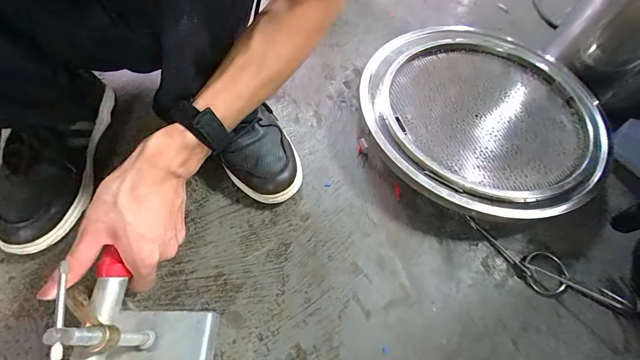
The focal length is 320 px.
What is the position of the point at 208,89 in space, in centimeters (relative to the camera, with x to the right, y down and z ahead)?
(-10.9, -8.8, 30.8)

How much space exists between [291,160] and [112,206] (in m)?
0.23

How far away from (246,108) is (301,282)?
22.3cm

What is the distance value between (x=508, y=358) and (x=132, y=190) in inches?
17.78

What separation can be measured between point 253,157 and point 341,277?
198mm

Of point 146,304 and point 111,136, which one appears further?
point 111,136

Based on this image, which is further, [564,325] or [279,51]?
[564,325]

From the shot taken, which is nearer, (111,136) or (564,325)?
(564,325)

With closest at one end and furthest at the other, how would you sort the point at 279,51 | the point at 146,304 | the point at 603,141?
1. the point at 279,51
2. the point at 146,304
3. the point at 603,141

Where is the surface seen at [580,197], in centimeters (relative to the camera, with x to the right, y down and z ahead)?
(35.5, 2.3, 43.3)

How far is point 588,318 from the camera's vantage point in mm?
402

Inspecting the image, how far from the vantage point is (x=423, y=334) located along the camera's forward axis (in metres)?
0.38

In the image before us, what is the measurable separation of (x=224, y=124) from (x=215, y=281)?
20.0 centimetres

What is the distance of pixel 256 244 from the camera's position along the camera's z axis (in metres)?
0.42

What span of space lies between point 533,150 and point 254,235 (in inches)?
17.45

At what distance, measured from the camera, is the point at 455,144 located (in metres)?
0.48

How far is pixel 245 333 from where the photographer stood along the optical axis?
1.216 feet

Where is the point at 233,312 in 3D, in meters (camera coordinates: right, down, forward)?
(-0.104, 0.159, 0.380)

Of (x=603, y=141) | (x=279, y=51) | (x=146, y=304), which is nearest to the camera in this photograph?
(x=279, y=51)

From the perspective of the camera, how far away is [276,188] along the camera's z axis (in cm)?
43.0

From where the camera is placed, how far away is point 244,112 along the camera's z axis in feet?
1.07

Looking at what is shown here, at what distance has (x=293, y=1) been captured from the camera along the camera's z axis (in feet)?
1.02

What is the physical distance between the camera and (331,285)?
40.1 centimetres
